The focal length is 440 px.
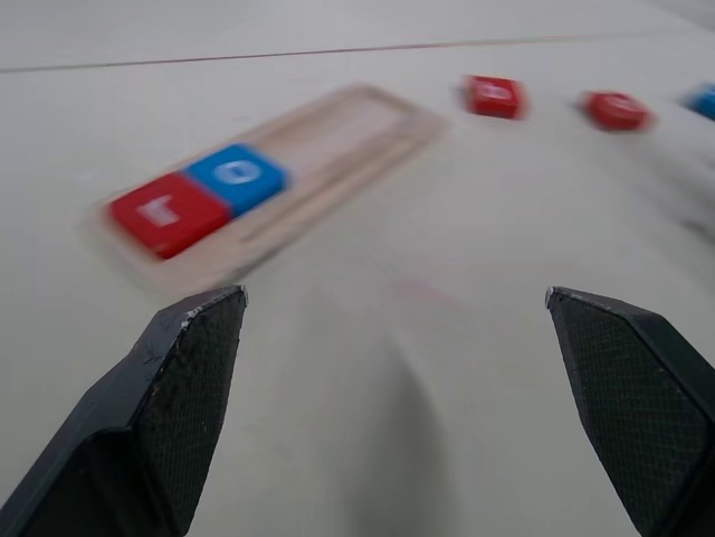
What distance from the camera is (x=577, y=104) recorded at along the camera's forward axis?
0.28 meters

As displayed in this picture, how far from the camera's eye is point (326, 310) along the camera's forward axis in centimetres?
14.2

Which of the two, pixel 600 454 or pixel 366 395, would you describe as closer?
pixel 600 454

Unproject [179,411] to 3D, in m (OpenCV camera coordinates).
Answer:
(-0.027, 0.022, 0.067)

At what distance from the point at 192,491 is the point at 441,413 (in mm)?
74

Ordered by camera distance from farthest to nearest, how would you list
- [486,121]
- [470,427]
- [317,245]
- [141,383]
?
[486,121] → [317,245] → [470,427] → [141,383]

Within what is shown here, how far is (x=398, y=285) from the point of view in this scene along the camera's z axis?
15.5 cm

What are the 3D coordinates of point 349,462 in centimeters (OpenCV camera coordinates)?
(-0.2, 4.9, 11.1)

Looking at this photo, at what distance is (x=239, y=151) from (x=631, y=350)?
6.26 inches

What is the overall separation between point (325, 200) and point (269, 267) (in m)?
0.04

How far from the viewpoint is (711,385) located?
0.06m

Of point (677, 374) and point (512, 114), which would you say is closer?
point (677, 374)

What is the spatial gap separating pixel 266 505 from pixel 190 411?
0.04 metres

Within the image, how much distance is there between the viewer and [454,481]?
0.367ft

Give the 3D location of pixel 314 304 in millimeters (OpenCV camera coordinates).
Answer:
(-14, 11, 142)

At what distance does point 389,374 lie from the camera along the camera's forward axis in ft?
0.43

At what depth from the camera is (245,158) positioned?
181 mm

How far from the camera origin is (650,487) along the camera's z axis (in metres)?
0.07

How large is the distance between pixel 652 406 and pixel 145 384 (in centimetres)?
7.5

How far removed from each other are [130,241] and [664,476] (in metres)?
0.15

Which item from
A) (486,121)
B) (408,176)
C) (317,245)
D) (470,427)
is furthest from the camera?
(486,121)

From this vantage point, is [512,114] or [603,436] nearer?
[603,436]

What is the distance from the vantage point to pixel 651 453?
6.6 centimetres
